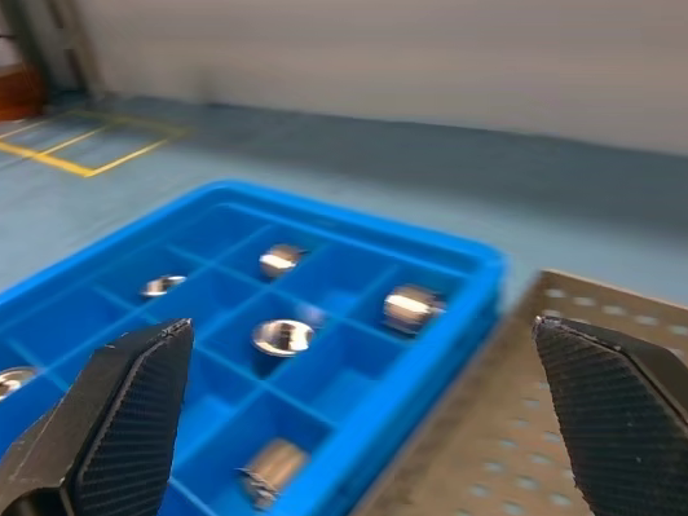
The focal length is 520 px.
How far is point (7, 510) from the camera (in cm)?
5.6
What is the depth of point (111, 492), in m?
0.07
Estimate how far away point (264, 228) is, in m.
0.35
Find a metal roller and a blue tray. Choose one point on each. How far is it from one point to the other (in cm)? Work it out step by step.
Metal roller: at (278, 463), depth ≈ 22.9 cm
Blue tray: at (226, 221), depth ≈ 38.6 cm
Gap across the image ≈ 13.3 cm
Depth gap = 38.6 - 22.9 = 15.7 cm
Total distance = √(gap across the image² + depth gap²) = √(13.3² + 15.7²) = 20.6 cm
